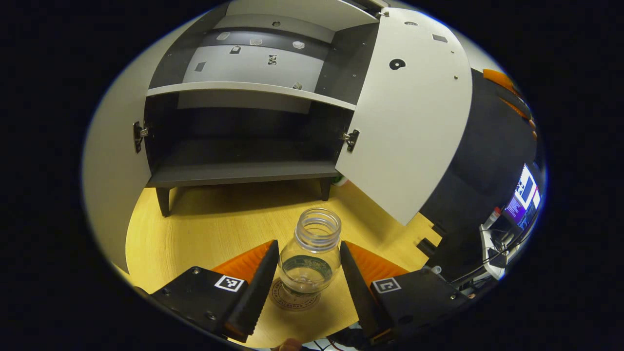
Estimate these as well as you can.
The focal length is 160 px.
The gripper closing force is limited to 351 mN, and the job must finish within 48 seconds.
Need to know how much deeper the yellow table near x=204, y=233 is than pixel x=363, y=273. (in meters) 0.16 metres
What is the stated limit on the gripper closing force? 351 mN
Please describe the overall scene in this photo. A wide-angle view shows a transparent jar between two gripper fingers above a light wooden surface. Behind it stands a small cabinet on short dark legs, with a pale door swung open and a dark, empty-looking lower compartment. A lit screen is visible off to the right.
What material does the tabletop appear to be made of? Wood, or a wood-look surface
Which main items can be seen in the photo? A clear jar, an open cabinet, a wooden table, a lit screen and two gripper fingers with printed markers are visible.
